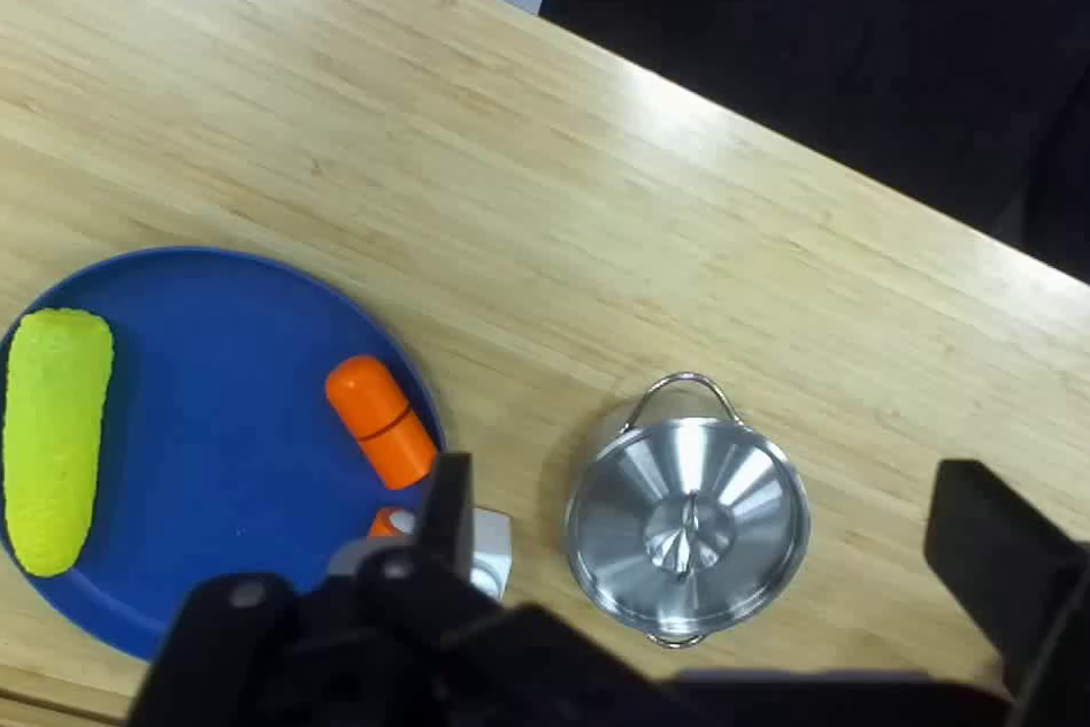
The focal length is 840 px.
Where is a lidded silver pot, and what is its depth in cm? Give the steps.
Pixel: (689, 529)
Edges: (598, 606), (767, 438)
Size in the image = √((767 - 598)² + (606 - 438)²) = 238 px
Actual size ≈ 12.0 cm
Distance from the camera = focal length · actual size / size in the image = 840 · 12.0 / 238 = 42.4 cm
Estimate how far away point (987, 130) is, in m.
1.222
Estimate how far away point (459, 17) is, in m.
0.389
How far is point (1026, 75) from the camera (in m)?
1.197
